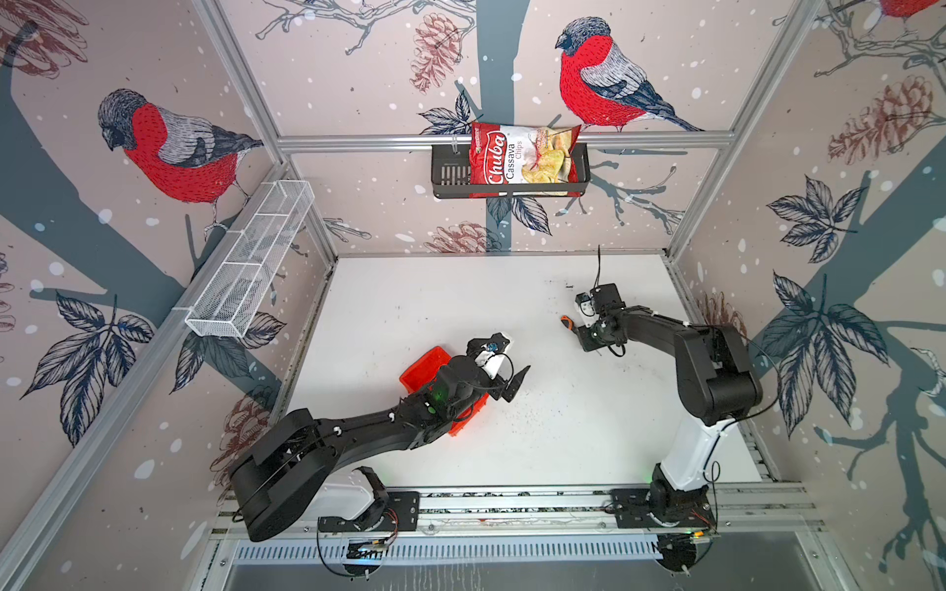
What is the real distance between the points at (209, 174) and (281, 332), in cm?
43.7
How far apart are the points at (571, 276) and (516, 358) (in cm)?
36.6
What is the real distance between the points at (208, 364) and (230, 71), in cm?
64.1
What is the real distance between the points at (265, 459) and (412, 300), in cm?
69.6
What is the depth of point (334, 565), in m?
0.70
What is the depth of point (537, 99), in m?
0.90
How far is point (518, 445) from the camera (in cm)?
84.2
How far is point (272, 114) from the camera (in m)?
0.90
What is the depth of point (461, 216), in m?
1.18
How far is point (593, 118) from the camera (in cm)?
93.8
